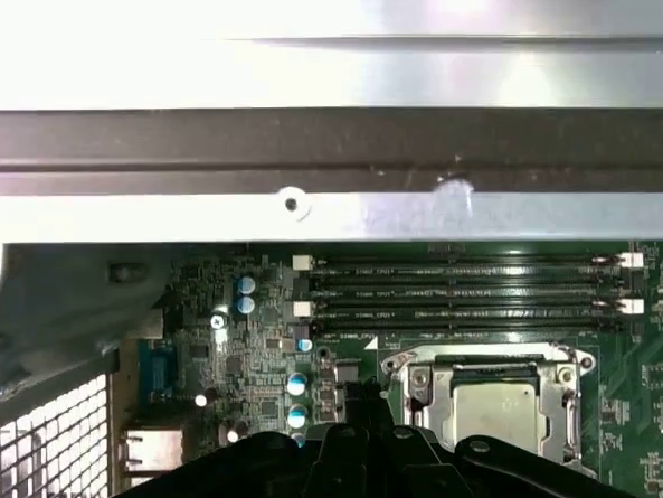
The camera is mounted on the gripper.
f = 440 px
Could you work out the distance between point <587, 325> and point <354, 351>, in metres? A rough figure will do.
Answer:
0.11 metres
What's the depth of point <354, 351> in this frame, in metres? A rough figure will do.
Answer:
Roughly 0.21 metres from the viewpoint.
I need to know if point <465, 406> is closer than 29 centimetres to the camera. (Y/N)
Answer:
Y
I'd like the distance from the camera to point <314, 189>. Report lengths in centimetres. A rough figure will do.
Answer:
Estimated at 6 centimetres.
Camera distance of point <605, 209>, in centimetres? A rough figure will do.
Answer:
It's roughly 6 centimetres from the lens.
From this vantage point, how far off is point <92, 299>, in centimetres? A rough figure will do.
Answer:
12 centimetres, roughly.
